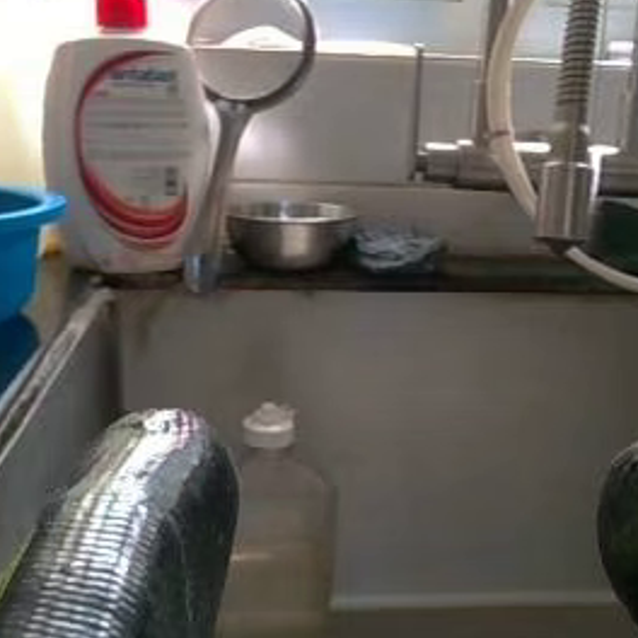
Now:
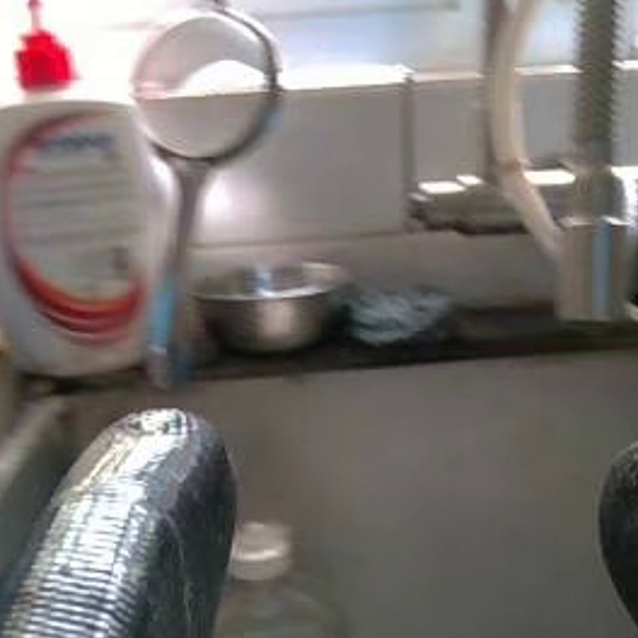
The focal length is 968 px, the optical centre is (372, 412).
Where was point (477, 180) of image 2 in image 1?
[471, 142]
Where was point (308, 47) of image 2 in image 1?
[335, 19]
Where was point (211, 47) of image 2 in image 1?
[257, 11]
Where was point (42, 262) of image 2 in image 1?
[105, 173]
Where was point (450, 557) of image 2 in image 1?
[420, 460]
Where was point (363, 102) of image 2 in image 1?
[381, 70]
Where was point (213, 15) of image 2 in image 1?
out of view
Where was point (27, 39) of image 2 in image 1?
out of view
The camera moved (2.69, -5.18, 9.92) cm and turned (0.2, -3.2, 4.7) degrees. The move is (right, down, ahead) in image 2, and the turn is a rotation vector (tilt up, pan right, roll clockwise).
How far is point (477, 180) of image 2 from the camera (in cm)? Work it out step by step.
Same point in image 1: (471, 142)
Lens distortion: small
Corrected for the turn = (471, 142) rotated by (-0.2, 3.2, -4.7) degrees = (503, 134)
Shift in y = 134 - 180 = -46 px
Pixels from centre = 134 - 412 = -278 px
Depth = (focal length * move down - pixels from centre * move ahead) / shift = (968 * (-5.18) - (-278) * 9.92) / (-46) = (-5014.24 - (-2757.76)) / (-46) = -2256.48 / (-46) = 49.1 cm
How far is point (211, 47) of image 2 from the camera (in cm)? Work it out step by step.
Same point in image 1: (257, 11)
Lens distortion: small
Corrected for the turn = (257, 11) rotated by (-0.2, 3.2, -4.7) degrees = (280, 26)
Shift in x = 280 - 211 = 69 px
Pixels from centre = 280 - 372 = -92 px
Depth = (focal length * move right - pixels from centre * move ahead) / shift = (968 * 2.69 - (-92) * 9.92) / 69 = (2603.92 - (-912.64)) / 69 = 3516.56 / 69 = 51.0 cm
